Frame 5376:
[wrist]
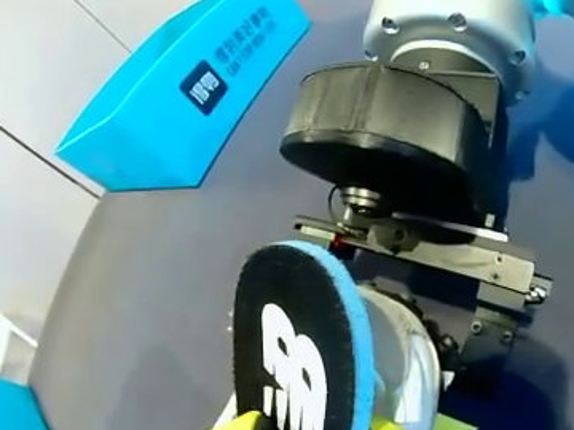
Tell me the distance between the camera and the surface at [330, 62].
Approximately 41.6 centimeters.
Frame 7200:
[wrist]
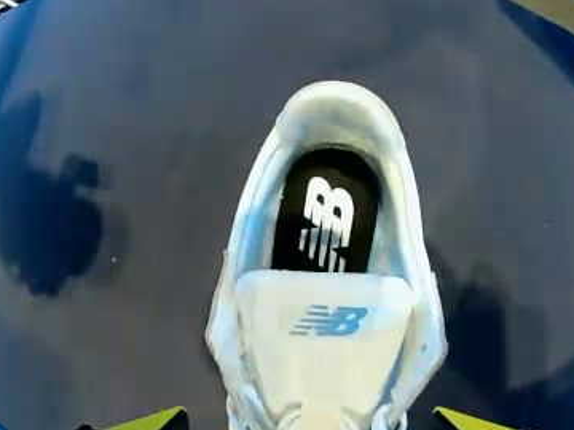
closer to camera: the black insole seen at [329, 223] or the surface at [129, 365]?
The black insole seen at [329, 223].
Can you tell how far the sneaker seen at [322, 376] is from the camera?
Approximately 12.4 centimeters.
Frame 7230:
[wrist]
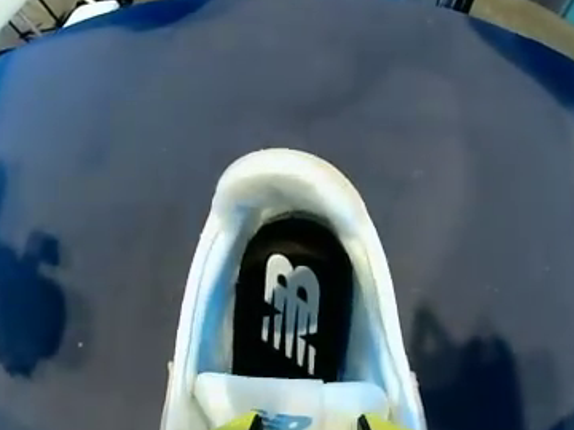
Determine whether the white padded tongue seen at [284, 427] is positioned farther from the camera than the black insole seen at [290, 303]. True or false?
False.
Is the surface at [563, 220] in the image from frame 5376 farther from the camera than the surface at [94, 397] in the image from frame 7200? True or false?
False.
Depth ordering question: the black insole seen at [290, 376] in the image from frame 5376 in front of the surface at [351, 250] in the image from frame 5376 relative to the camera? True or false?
True.
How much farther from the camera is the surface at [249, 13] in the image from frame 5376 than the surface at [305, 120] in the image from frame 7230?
17.3 centimeters.
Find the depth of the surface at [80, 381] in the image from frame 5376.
Approximately 34.3 centimeters.
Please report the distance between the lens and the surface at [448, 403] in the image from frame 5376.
Approximately 15.1 centimeters.
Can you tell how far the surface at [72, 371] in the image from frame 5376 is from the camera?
Approximately 36.4 centimeters.
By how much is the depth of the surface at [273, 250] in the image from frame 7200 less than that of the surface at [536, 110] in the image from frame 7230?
4.4 centimeters.
